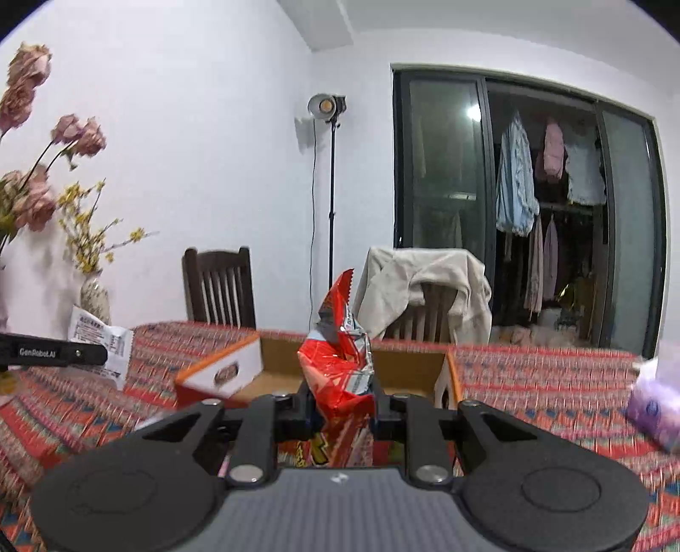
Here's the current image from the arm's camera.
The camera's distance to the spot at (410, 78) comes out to 6.0 feet.
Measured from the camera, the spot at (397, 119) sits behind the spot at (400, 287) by 2.1 feet.
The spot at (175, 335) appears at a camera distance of 2.5 feet.
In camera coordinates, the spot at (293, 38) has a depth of 5.0 feet.
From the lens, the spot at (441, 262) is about 4.0 feet away.
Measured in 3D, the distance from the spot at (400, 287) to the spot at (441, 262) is 0.6 feet.
